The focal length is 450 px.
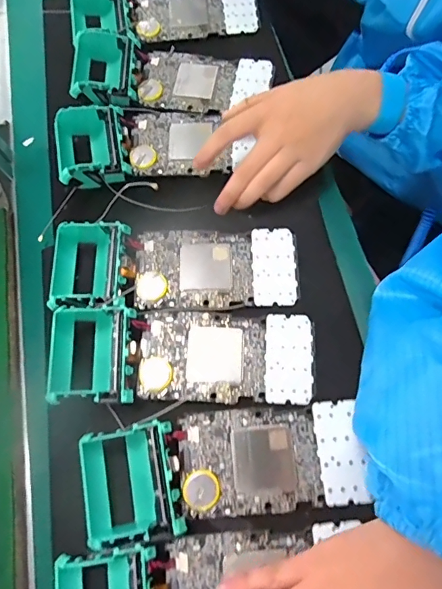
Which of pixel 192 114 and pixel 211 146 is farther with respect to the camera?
pixel 192 114

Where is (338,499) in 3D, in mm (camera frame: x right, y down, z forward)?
(78, 136, 299)

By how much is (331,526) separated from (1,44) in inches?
24.13

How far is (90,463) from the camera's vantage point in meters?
0.307

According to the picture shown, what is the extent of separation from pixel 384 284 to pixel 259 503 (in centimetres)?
17.9

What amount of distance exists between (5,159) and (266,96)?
10.54 inches

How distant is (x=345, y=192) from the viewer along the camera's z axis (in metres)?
0.626

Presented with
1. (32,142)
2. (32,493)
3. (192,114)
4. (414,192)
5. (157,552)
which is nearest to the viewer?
(157,552)

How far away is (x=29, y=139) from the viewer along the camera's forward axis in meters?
0.478

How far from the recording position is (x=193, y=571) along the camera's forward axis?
28.4cm

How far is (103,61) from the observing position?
1.565 ft

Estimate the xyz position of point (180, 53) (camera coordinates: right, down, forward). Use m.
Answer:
(-0.041, -0.245, 0.457)

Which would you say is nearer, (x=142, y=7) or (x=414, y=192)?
(x=142, y=7)

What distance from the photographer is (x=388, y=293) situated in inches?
13.22

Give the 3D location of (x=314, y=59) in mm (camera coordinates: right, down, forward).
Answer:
(157, -396, 757)

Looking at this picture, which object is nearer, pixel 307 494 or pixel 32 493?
pixel 307 494

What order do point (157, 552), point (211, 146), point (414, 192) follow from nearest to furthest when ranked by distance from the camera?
point (157, 552)
point (211, 146)
point (414, 192)

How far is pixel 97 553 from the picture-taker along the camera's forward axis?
27.5cm

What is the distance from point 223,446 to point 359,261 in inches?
7.45

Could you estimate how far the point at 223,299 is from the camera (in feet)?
1.173

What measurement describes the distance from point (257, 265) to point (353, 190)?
0.996 feet

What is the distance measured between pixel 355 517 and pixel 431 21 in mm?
429

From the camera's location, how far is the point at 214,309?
35.4 centimetres
